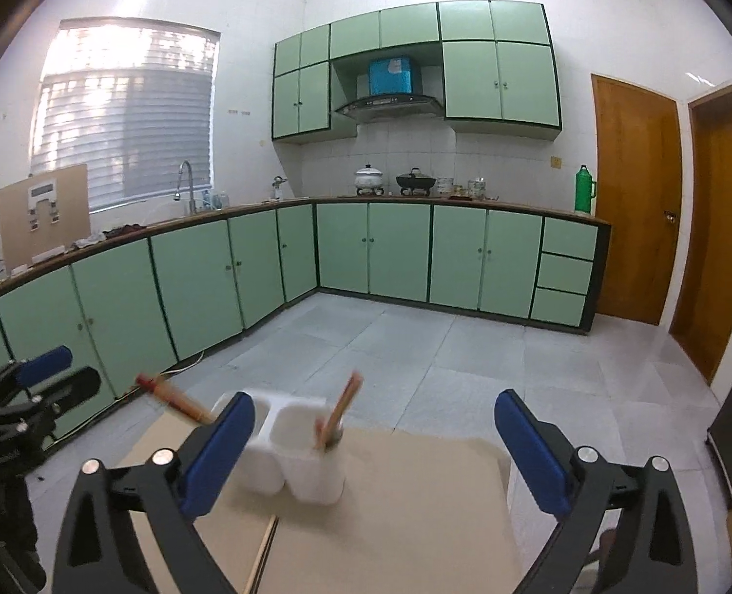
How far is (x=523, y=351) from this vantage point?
152.6 centimetres

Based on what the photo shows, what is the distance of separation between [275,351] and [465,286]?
4.224ft

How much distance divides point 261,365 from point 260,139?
75.85 inches

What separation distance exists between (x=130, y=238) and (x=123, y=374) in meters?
0.642

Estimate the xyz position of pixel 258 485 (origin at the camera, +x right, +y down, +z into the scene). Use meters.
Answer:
(-0.138, 0.236, 0.304)

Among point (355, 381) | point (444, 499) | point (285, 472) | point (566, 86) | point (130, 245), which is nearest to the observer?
point (355, 381)

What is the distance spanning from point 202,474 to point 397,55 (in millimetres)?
2587

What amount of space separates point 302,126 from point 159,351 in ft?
6.583

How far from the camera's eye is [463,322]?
1.910 metres

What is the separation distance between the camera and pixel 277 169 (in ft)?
8.219

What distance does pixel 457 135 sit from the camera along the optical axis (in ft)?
6.783

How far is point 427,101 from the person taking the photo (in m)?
1.686

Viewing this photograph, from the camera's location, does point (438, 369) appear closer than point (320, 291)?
Yes

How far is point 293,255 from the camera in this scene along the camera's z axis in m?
2.148

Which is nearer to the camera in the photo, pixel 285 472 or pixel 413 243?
pixel 285 472

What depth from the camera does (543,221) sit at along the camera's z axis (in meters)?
1.554

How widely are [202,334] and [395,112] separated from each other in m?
2.079

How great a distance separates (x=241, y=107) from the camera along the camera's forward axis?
195.6cm

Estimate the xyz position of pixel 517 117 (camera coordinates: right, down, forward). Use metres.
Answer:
(0.949, -1.159, 1.469)

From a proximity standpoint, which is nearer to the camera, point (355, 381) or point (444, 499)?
point (355, 381)

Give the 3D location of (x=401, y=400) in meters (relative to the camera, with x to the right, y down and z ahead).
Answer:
(0.152, 0.444, 1.223)

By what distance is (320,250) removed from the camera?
2395 mm

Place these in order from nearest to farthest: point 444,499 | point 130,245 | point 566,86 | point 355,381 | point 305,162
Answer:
point 355,381
point 444,499
point 130,245
point 566,86
point 305,162
